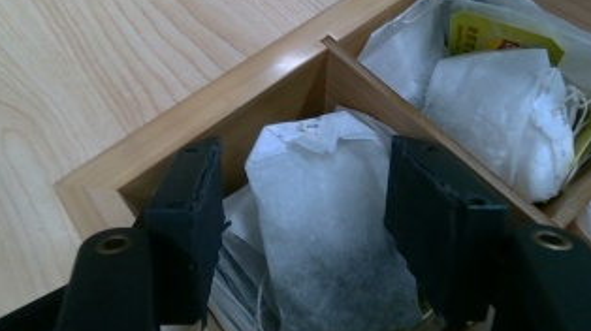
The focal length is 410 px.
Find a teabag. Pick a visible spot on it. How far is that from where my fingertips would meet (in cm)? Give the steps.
Where the fingertips would meet: at (302, 162), depth ≈ 11.2 cm
Teabag: at (319, 158), depth ≈ 10.5 cm
Forward = object depth - fingertip depth = 10.5 - 11.2 = -0.7 cm
Right of the fingertips ≈ 0.4 cm
Down from the fingertips ≈ -0.1 cm
Total distance = sqrt(forward^2 + right^2 + down^2) = sqrt((-0.7)^2 + 0.4^2 + (-0.1)^2) = 0.8 cm
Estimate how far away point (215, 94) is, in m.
0.107
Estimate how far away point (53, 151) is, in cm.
19.0
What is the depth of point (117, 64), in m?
0.213
